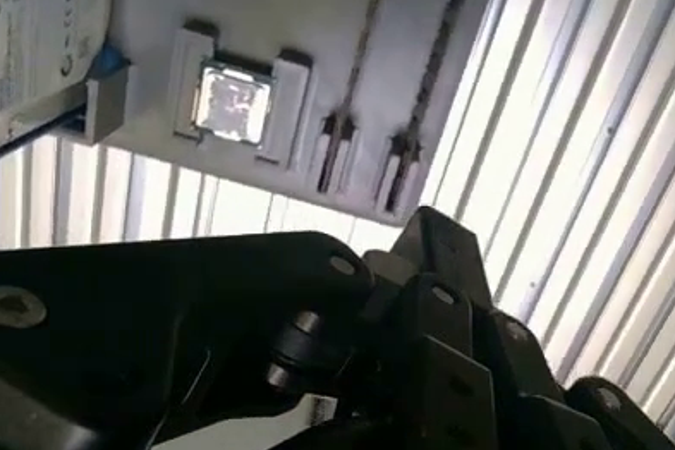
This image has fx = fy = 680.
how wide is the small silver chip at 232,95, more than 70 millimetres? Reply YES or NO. NO.
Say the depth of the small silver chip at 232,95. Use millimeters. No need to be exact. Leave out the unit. 329
